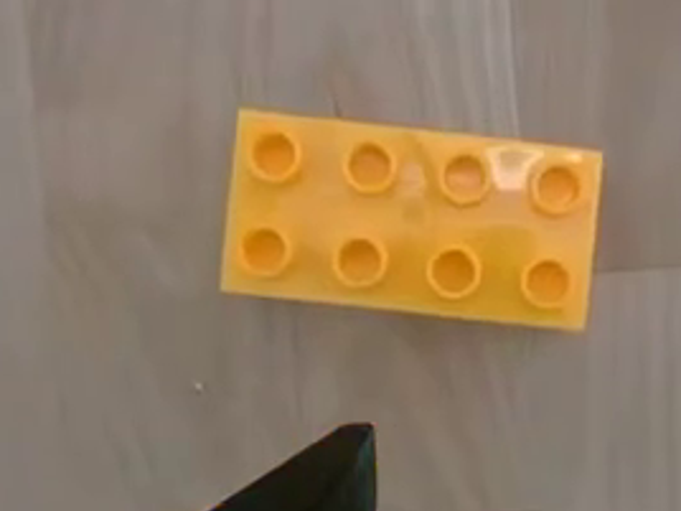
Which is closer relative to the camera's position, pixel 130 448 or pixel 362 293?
pixel 362 293

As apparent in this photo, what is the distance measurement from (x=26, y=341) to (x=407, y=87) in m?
0.088

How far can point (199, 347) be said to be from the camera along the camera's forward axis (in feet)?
0.536

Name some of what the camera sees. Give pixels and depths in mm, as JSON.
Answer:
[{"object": "orange brick", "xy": [410, 212], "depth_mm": 138}]

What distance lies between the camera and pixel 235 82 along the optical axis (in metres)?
0.165

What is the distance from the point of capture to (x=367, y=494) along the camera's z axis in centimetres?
9.8

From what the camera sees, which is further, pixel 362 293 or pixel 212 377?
pixel 212 377

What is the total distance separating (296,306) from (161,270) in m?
0.027

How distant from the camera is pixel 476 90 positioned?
6.29 inches

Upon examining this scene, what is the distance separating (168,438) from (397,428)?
4.4 centimetres

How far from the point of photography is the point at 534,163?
0.136m

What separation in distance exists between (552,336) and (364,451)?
0.231ft

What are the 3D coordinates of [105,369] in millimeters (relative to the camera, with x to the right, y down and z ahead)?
(-44, 22, 165)

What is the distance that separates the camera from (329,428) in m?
0.160

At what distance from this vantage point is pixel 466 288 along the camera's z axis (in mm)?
136

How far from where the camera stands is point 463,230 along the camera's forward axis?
0.137 metres

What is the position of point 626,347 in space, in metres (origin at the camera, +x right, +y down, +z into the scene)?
(0.056, 0.018, 0.154)
